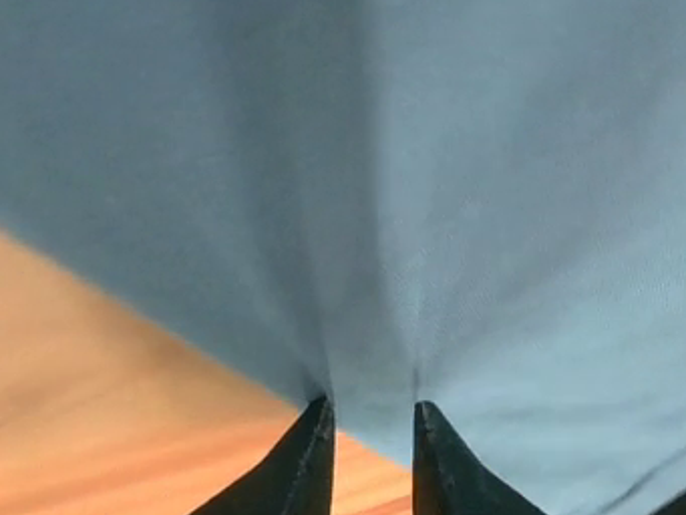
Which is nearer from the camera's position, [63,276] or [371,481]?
[63,276]

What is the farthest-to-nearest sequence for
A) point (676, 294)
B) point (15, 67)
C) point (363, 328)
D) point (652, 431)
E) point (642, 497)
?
point (642, 497)
point (652, 431)
point (676, 294)
point (363, 328)
point (15, 67)

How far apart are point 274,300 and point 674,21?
67 millimetres

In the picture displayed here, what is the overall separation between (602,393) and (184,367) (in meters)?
0.100

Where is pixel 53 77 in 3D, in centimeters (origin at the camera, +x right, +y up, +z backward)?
(-2.9, 1.8, -8.2)

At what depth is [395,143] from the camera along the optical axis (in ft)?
0.338

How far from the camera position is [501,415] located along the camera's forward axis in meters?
0.171

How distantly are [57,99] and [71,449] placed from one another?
73mm

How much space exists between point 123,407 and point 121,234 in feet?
0.135

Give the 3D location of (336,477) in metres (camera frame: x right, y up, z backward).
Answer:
(-0.001, -0.050, -0.175)

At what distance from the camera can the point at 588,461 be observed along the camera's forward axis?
206 millimetres

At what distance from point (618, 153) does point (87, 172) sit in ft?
0.249

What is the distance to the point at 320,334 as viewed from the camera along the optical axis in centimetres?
13.0

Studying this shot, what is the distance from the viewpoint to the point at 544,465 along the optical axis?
0.197 metres

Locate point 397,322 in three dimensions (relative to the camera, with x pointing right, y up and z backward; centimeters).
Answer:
(0.9, -1.1, -13.3)

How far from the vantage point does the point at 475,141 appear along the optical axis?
0.107 m

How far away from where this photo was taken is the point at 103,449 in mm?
138

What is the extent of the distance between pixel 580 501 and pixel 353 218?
158 millimetres

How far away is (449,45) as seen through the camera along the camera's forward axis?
94mm

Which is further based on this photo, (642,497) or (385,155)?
(642,497)

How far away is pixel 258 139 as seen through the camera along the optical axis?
96 millimetres

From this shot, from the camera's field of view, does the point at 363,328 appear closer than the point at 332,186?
No

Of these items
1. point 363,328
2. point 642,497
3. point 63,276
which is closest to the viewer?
point 63,276
